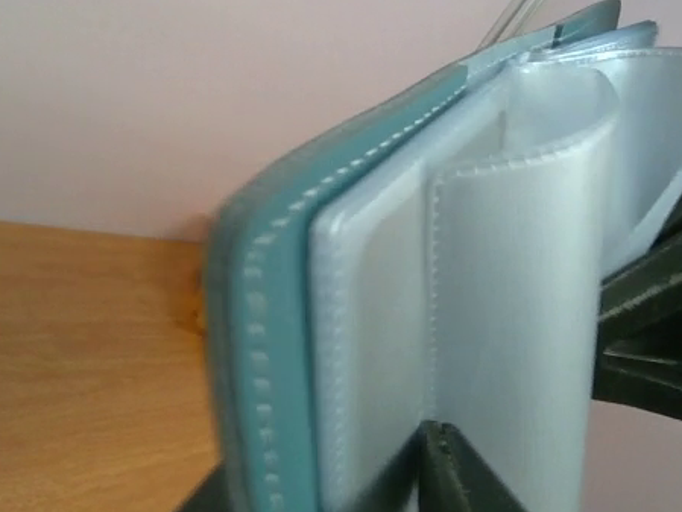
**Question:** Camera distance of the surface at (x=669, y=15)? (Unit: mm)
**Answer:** I'd say 758 mm.

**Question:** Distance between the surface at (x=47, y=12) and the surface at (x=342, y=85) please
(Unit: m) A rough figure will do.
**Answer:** Roughly 0.38 m.

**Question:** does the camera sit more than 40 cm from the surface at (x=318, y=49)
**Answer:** Yes

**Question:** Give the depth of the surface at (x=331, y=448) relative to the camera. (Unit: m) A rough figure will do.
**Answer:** 0.07 m, roughly.

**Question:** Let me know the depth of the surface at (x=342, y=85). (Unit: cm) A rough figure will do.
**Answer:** Somewhere near 79 cm.

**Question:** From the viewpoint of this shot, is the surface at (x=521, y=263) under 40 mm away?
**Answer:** No

